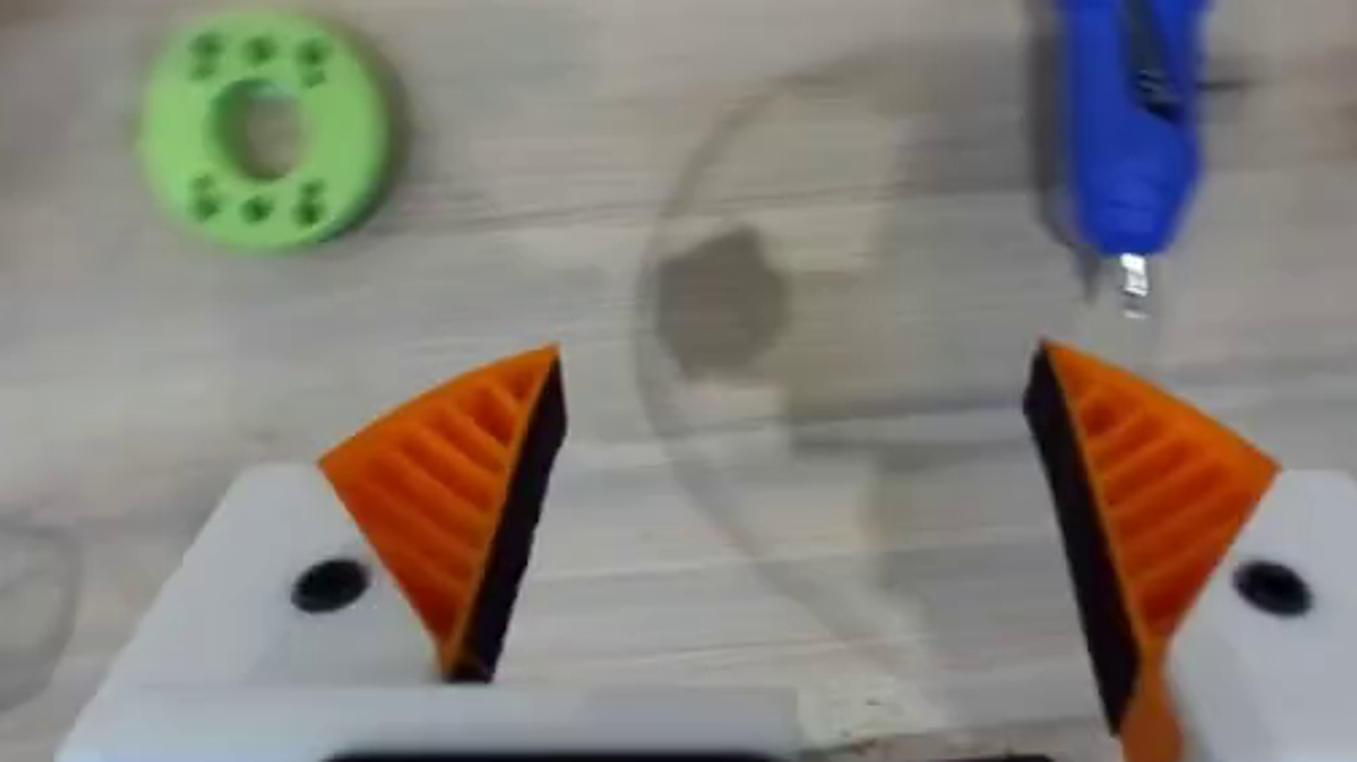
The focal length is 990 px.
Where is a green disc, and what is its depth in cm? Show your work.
Pixel: (259, 55)
Endpoints: (141, 130), (389, 130)
Apparent span = 389 − 141 = 248 px
Physical span ≈ 9.1 cm
Depth = focal length × physical span / apparent span = 990 × 9.1 / 248 = 36.3 cm
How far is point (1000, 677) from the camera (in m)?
0.419
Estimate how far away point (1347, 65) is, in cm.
38.0
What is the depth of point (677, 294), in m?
0.394
